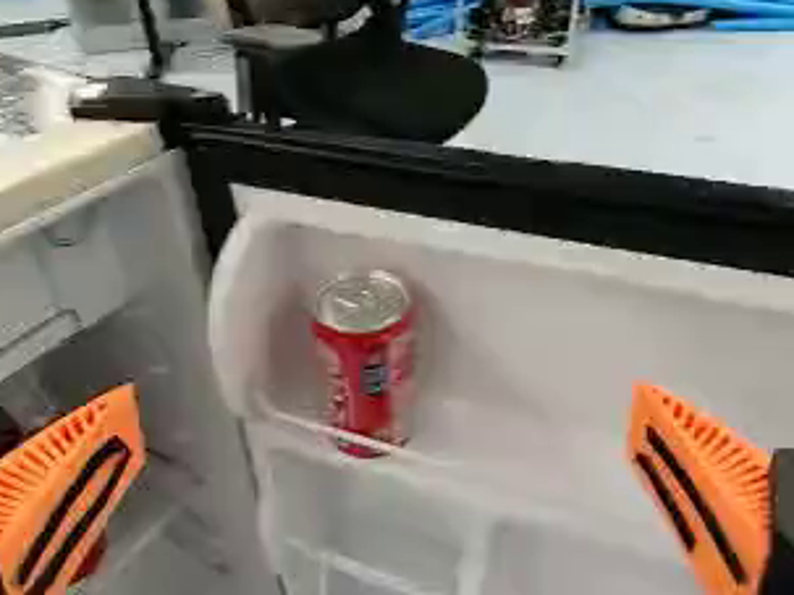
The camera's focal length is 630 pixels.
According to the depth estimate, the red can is 13.1 inches from the camera.
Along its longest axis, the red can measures 3.7 inches.
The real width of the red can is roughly 2.0 inches.
